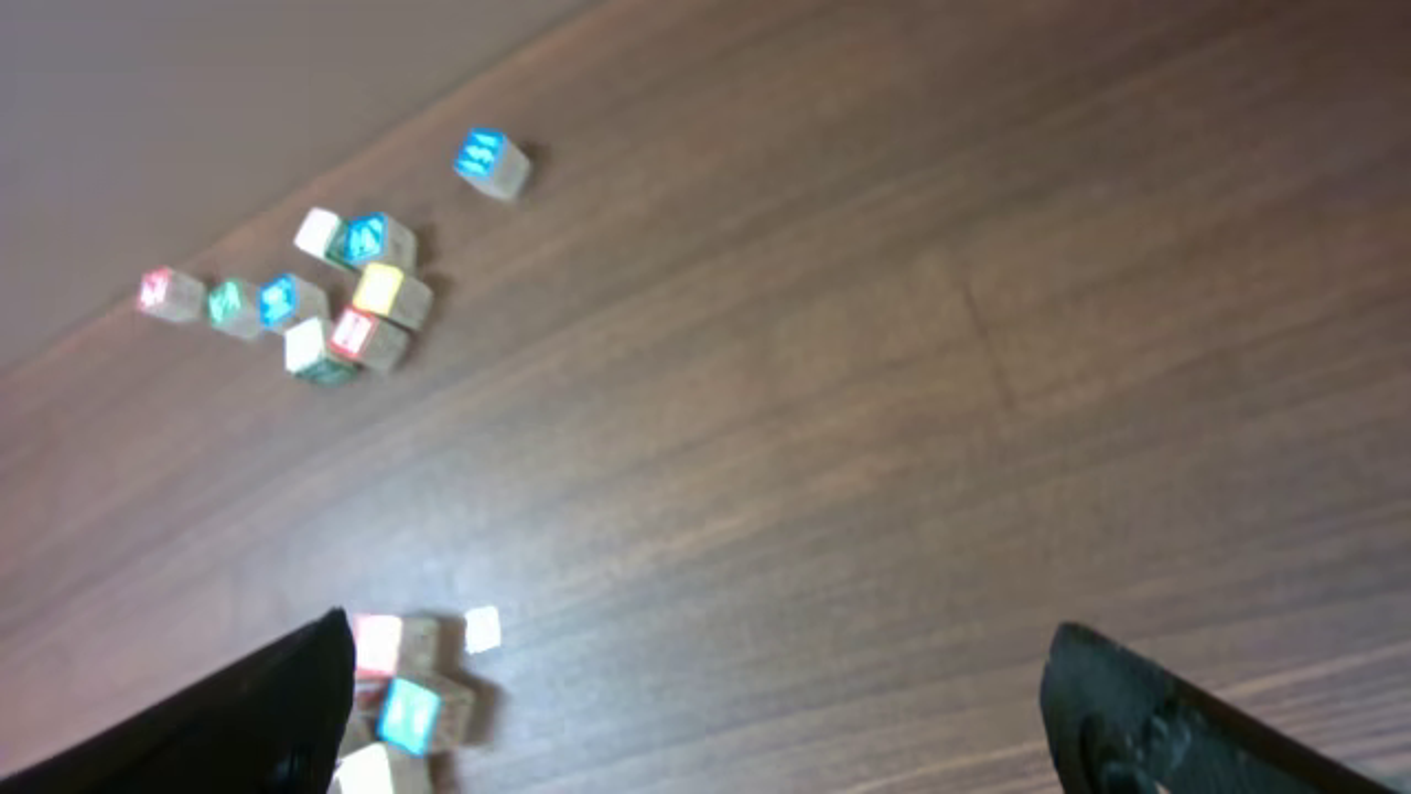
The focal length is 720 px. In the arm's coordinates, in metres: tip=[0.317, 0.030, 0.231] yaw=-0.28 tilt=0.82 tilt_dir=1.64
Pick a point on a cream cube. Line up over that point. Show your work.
Cream cube: at (389, 296)
Spot straight below the gripper: (891, 645)
Gap right in the image ≈ -0.285 m
Gap up in the image ≈ 0.202 m
Image right, in the arm's axes = (cos(yaw), sin(yaw)) = (cos(-0.28), sin(-0.28)) = (0.961, -0.276)
Image up, in the arm's axes = (-sin(yaw), cos(yaw)) = (0.276, 0.961)
Move = gap right × image right + gap up × image up = -0.285 × (0.961, -0.276) + 0.202 × (0.276, 0.961) = (-0.218, 0.273) m
Target = tip + move = (0.317, 0.030) + (-0.218, 0.273) = (0.099, 0.303) m
Distance to move = √((-0.218)² + 0.273²) = 0.349 m
Already lined up (within 0.02 m)? 0.349 ≥ 0.02, so no
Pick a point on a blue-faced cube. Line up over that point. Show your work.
Blue-faced cube: at (492, 164)
Spot straight below the gripper: (891, 645)
Gap right in the image ≈ -0.217 m
Gap up in the image ≈ 0.282 m
Image right, in the arm's axes = (cos(yaw), sin(yaw)) = (cos(-0.28), sin(-0.28)) = (0.961, -0.276)
Image up, in the arm's axes = (-sin(yaw), cos(yaw)) = (0.276, 0.961)
Move = gap right × image right + gap up × image up = -0.217 × (0.961, -0.276) + 0.282 × (0.276, 0.961) = (-0.131, 0.331) m
Target = tip + move = (0.317, 0.030) + (-0.131, 0.331) = (0.186, 0.361) m
Distance to move = √((-0.131)² + 0.331²) = 0.356 m
Already lined up (within 0.02 m)? 0.356 ≥ 0.02, so no
